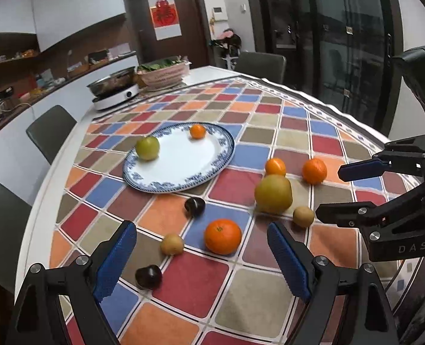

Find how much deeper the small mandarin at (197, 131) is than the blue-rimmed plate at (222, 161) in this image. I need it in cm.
7.2 cm.
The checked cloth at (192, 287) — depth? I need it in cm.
16.8 cm.
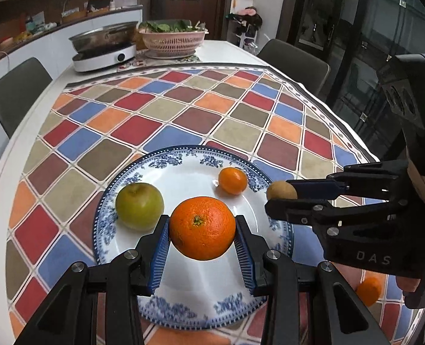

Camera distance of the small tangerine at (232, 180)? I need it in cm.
20.8 cm.
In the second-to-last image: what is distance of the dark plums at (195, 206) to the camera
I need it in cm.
23.0 cm.
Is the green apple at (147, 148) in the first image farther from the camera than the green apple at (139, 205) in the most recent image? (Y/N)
Y.
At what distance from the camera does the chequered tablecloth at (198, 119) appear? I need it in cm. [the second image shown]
32.0 cm.
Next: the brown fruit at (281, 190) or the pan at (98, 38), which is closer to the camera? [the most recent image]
The brown fruit.
